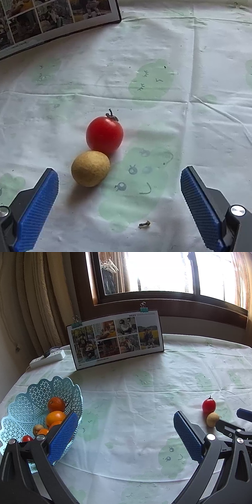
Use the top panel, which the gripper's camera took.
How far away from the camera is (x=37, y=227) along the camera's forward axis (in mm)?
78

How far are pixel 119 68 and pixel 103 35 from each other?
4.13 inches

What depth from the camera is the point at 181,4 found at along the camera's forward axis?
0.318 metres

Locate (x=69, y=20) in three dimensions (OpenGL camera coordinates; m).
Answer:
(-0.099, 0.186, -0.315)

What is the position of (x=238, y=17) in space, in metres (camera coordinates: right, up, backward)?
(0.188, 0.177, -0.264)

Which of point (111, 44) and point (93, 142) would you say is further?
point (111, 44)

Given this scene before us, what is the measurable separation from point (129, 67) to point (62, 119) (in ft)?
0.310

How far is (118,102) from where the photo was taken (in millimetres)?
193

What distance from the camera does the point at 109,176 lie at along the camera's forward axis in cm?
14.6

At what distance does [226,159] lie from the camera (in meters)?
0.134

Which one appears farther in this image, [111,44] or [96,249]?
[111,44]

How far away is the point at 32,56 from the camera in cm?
30.8

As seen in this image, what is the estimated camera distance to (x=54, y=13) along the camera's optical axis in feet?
1.003

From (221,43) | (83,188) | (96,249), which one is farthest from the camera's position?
(221,43)

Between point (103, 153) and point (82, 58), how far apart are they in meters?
0.163

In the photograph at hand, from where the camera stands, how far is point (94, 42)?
0.282 meters

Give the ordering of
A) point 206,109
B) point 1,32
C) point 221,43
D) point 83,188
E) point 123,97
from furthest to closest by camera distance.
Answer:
point 1,32, point 221,43, point 123,97, point 206,109, point 83,188

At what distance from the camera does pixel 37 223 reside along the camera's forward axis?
7.8cm

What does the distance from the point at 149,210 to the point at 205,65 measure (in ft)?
0.522

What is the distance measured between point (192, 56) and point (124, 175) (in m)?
0.155

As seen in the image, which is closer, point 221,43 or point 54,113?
point 54,113

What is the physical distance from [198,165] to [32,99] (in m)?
0.197

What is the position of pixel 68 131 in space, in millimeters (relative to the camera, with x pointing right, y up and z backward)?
(-52, -5, -182)
